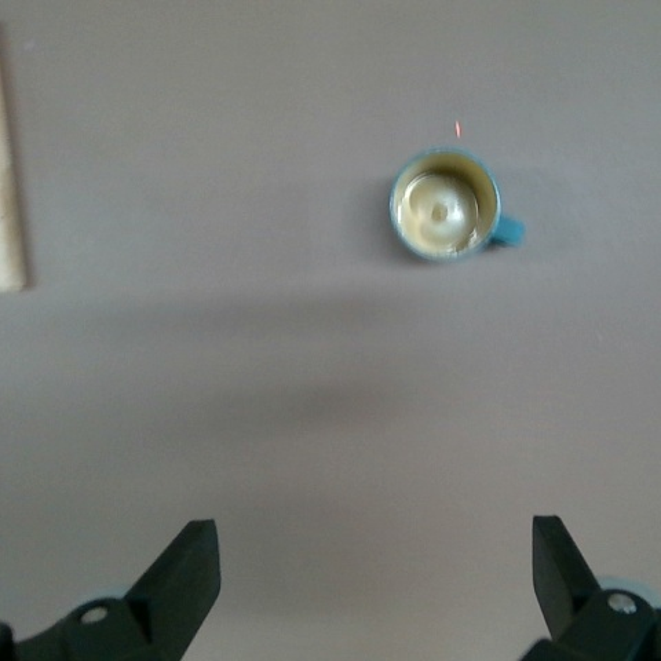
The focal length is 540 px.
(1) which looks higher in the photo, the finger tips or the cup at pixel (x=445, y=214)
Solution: The cup at pixel (x=445, y=214)
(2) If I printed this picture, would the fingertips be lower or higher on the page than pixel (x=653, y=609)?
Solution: Higher
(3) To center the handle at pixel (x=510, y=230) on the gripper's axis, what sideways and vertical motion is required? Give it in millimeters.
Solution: Right 101 millimeters, then up 113 millimeters
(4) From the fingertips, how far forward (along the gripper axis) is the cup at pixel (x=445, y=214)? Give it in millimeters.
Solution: 341 millimeters
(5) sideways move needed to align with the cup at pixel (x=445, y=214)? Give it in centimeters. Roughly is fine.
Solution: Right 5 centimeters
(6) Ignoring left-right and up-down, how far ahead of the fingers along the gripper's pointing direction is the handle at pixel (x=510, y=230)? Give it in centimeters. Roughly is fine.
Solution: 32 centimeters
